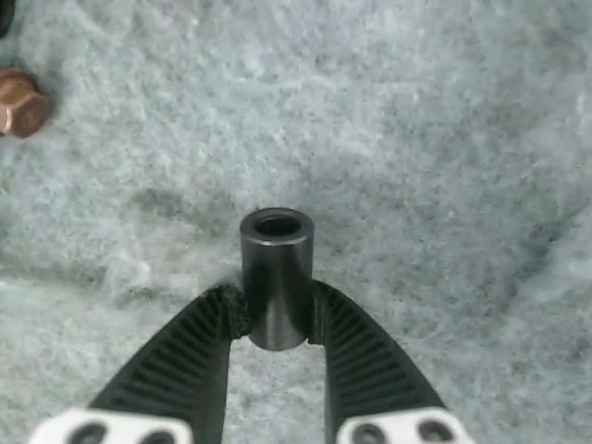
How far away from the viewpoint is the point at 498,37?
0.399 feet

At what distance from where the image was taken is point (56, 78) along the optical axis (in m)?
0.125

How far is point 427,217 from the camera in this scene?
0.429ft

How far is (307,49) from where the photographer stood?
0.123 metres

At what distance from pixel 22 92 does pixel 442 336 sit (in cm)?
14.4

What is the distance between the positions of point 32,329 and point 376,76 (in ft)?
0.449

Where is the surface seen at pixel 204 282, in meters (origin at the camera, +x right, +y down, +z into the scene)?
(-0.032, 0.019, 0.135)

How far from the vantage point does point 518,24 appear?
12.1cm

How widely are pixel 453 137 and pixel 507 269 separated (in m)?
0.045

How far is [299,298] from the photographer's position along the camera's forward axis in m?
0.111

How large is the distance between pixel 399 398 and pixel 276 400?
0.225 feet

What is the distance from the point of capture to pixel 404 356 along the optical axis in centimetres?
9.4

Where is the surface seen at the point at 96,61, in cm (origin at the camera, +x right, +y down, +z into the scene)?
(-6.2, -4.8, 12.4)

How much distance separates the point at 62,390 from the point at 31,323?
0.083ft

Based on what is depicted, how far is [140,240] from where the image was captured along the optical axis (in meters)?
0.133

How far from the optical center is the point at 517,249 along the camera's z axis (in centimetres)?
13.1

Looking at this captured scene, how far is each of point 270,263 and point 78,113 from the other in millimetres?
78

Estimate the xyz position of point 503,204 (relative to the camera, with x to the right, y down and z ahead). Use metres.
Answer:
(0.061, -0.005, 0.129)
